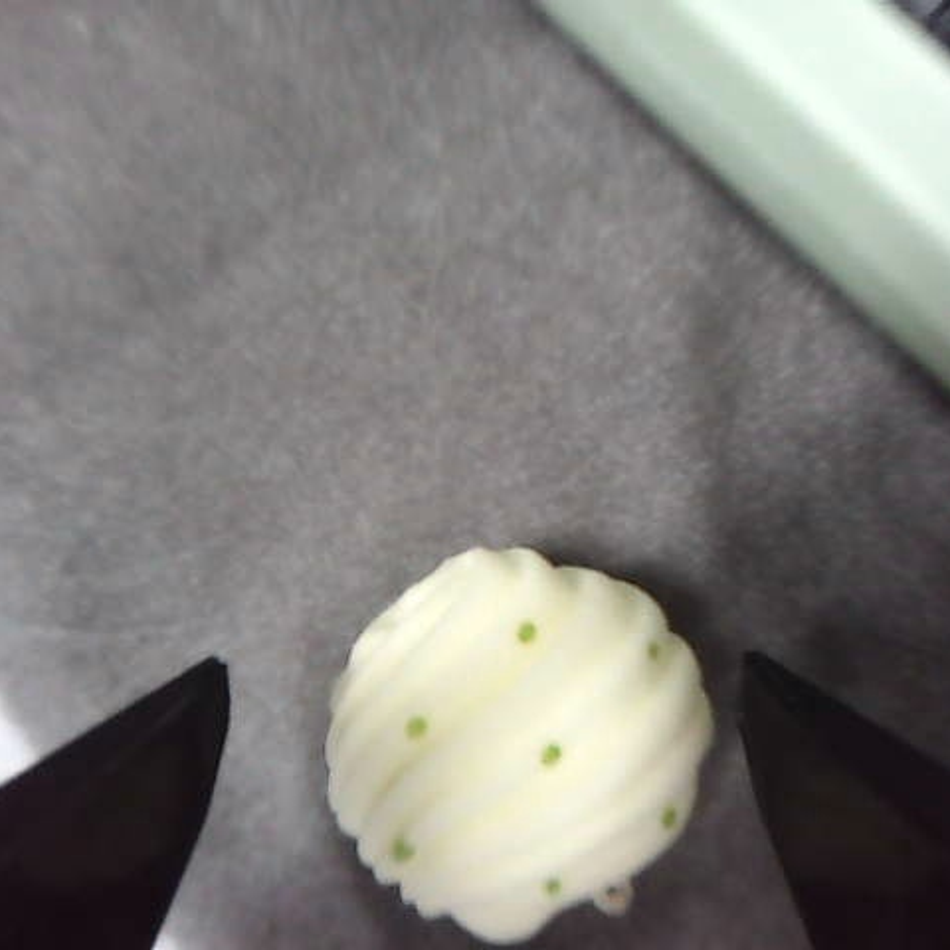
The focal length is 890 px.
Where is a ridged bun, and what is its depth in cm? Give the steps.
Pixel: (517, 743)
Opposite edges: (341, 674), (689, 815)
Size in the image = sqrt((689 - 341)^2 + (815 - 674)^2) = 375 px
Actual size ≈ 5.2 cm
Depth = focal length * actual size / size in the image = 890 * 5.2 / 375 = 12.3 cm
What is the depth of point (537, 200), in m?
0.169
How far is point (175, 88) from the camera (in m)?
0.178
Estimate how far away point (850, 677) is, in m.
0.149
